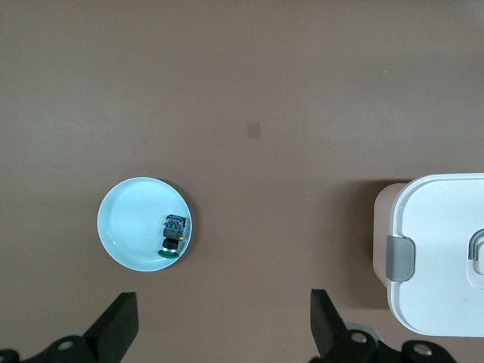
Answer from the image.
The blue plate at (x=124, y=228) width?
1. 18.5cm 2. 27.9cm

1

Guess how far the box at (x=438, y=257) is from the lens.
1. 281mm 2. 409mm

2

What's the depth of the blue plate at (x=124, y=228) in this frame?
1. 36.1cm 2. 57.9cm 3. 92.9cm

2

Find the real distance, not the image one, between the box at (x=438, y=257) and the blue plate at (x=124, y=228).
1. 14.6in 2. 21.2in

2

